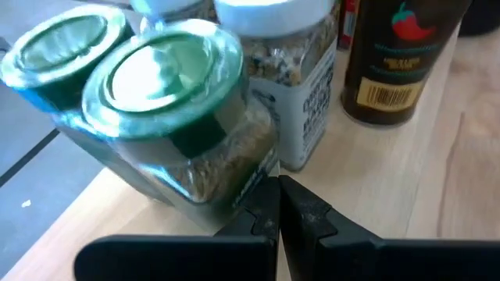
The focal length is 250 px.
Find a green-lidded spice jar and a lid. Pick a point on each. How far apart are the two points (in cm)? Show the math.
Green-lidded spice jar: pixel (56, 54), depth: about 8.0 cm
Lid: pixel (264, 19), depth: about 8.2 cm
Difference across the image: about 6.8 cm
Depth difference = 8.2 - 8.0 = 0.2 cm
Straight-line distance = sqrt(difference across the image^2 + depth difference^2) = sqrt(6.8^2 + 0.2^2) = 6.8 cm
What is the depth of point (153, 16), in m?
0.110
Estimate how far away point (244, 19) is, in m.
0.083
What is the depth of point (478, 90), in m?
0.227
